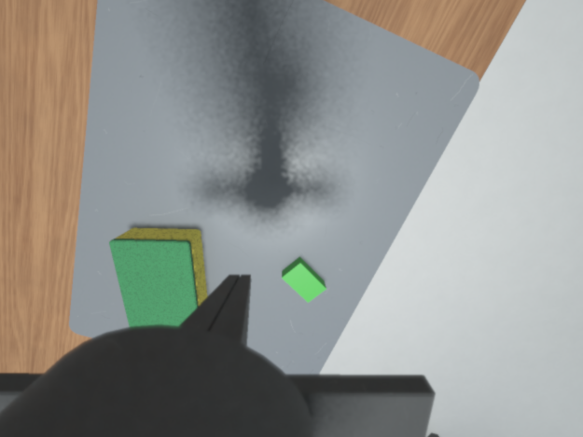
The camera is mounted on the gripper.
Prompt: Range to the sponge at (159,274)?
(1) 22 cm (2) 14 cm
Response: 1

Prompt: how about the surface at (198,309), is it farther than 20 cm from the camera
(1) Yes (2) No
Response: 2

Prompt: Estimate the distance from the camera to the surface at (490,291).
(1) 117 cm (2) 58 cm
Response: 1

Prompt: Estimate how far the sponge at (159,274) lies from the block at (303,279) in the physical scene.
(1) 29 cm (2) 14 cm
Response: 2

Prompt: The surface at (267,252) is how far from the surface at (443,281)?
(1) 56 cm (2) 122 cm
Response: 2

